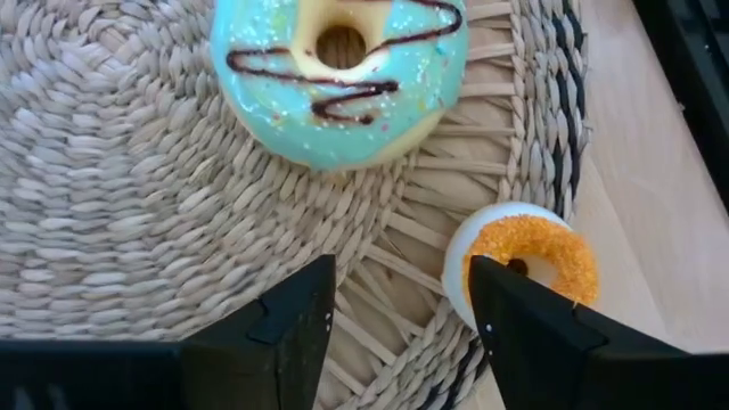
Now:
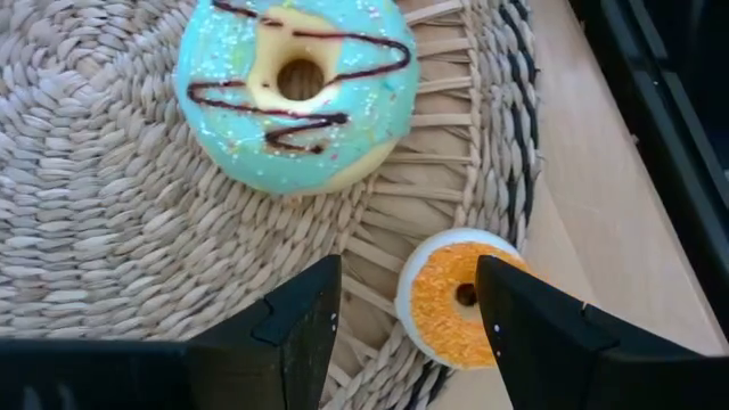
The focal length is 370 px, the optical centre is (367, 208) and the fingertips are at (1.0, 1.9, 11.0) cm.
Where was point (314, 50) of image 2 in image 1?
[358, 14]
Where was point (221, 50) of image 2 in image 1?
[262, 14]
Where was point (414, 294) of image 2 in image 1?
[465, 270]
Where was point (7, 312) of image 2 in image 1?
[45, 295]
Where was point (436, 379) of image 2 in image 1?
[483, 356]
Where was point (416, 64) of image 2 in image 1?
[466, 27]
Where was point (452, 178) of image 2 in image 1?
[495, 150]
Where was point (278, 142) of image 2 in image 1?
[326, 113]
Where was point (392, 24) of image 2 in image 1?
out of view
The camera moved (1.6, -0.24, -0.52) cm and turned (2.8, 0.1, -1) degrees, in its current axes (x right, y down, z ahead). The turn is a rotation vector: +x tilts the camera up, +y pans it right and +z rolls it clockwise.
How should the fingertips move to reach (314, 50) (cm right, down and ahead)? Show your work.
Same point in image 1: (358, 14)
Lens distortion: small
Without the rotation = (358, 14) rotated by (-2.8, -0.1, 1) degrees = (361, 36)
Shift in x = 361 - 314 = 47 px
Pixels from centre = 361 - 367 = -6 px
Depth = (focal length * move right - pixels from centre * move ahead) / shift = (370 * 1.6 - (-6) * (-0.52)) / 47 = (592 - 3.12) / 47 = 588.88 / 47 = 12.5 cm
Right of the camera = (x - centre x) * depth / focal length = (314 - 367) * 12.5 / 370 = -1.8 cm
Down from the camera = (y - centre y) * depth / focal length = (50 - 208) * 12.5 / 370 = -5.3 cm
From the fingertips = (right, down, depth) - fingertips = (-1.8, -5.3, 12.5) - (1.0, 1.9, 11.0) = (-2.8, -7.2, 1.5) cm
If I closed now, would that point be between the fingertips? no
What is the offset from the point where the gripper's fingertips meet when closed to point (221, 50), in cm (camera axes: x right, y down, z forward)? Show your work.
Same point in image 1: (262, 14)
Lens distortion: small
Without the rotation = (262, 14) rotated by (-2.8, -0.1, 1) degrees = (267, 35)
Shift in x = 267 - 221 = 46 px
Pixels from centre = 267 - 367 = -100 px
Depth = (focal length * move right - pixels from centre * move ahead) / shift = (370 * 1.6 - (-100) * (-0.52)) / 46 = (592 - 52) / 46 = 540 / 46 = 11.7 cm
Right of the camera = (x - centre x) * depth / focal length = (221 - 367) * 11.7 / 370 = -4.6 cm
Down from the camera = (y - centre y) * depth / focal length = (50 - 208) * 11.7 / 370 = -5.0 cm
From the fingertips = (right, down, depth) - fingertips = (-4.6, -5.0, 11.7) - (1.0, 1.9, 11.0) = (-5.6, -6.9, 0.7) cm
If I closed now, would that point be between the fingertips? no
